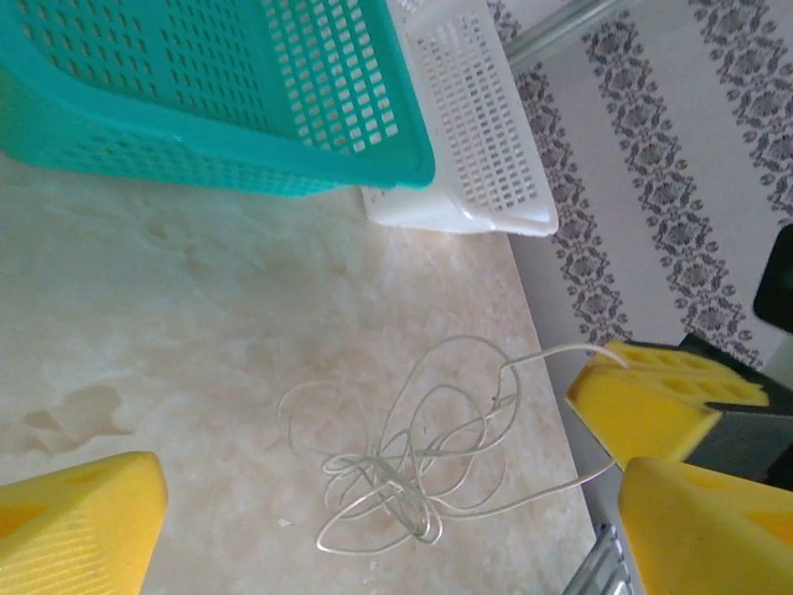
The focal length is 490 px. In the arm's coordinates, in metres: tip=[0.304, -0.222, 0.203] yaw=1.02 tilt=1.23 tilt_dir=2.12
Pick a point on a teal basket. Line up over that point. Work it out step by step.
Teal basket: at (285, 98)
Where the gripper would land: (28, 535)
Error right in the picture ≈ 0.062 m
Error up in the picture ≈ 0.315 m
Picture right, in the arm's axes = (cos(yaw), sin(yaw)) = (cos(1.02), sin(1.02)) = (0.523, 0.852)
Picture up, in the arm's axes = (-sin(yaw), cos(yaw)) = (-0.852, 0.523)
Move = error right · picture right + error up · picture up = 0.062 · (0.523, 0.852) + 0.315 · (-0.852, 0.523) = (-0.236, 0.218) m
Goal = tip + move = (0.304, -0.222) + (-0.236, 0.218) = (0.068, -0.004) m
Distance to move = √((-0.236)² + 0.218²) = 0.321 m
Already lined up (within 0.02 m)? 0.321 ≥ 0.02, so no
